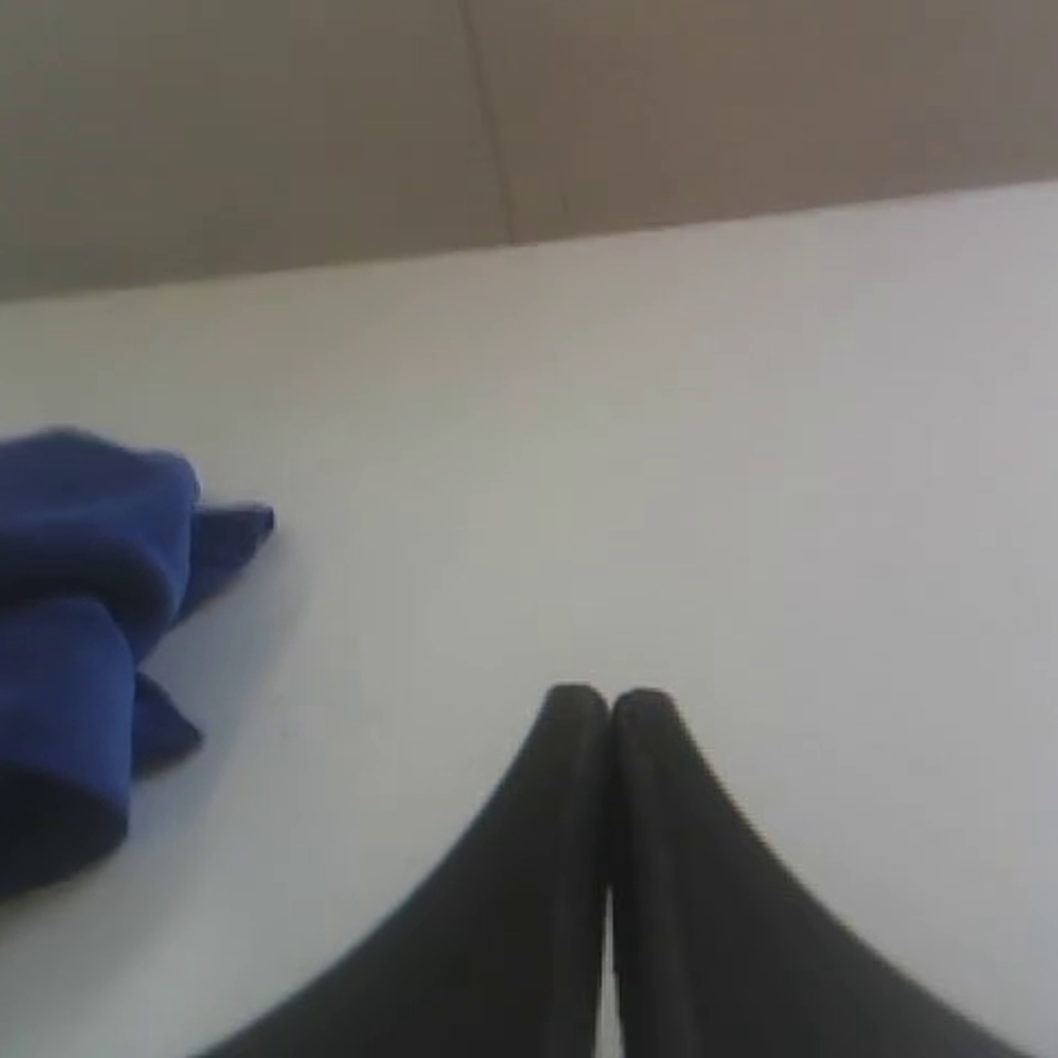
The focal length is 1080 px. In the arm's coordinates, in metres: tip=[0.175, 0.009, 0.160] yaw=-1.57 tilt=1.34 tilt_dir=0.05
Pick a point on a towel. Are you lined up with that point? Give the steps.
Towel: at (36, 662)
Where the gripper would land if lowered vertically: below the image
Offset right in the image ≈ -0.205 m
Offset up in the image ≈ 0.177 m
Image right, in the arm's axes = (cos(yaw), sin(yaw)) = (cos(-1.57), sin(-1.57)) = (0.001, -1.000)
Image up, in the arm's axes = (-sin(yaw), cos(yaw)) = (1.000, 0.001)
Move = offset right · image right + offset up · image up = -0.205 · (0.001, -1.000) + 0.177 · (1.000, 0.001) = (0.177, 0.205) m
Goal = tip + move = (0.175, 0.009) + (0.177, 0.205) = (0.352, 0.214) m
Distance to move = √(0.177² + 0.205²) = 0.271 m
Lined up (within 0.02 m)? 0.271 ≥ 0.02, so no
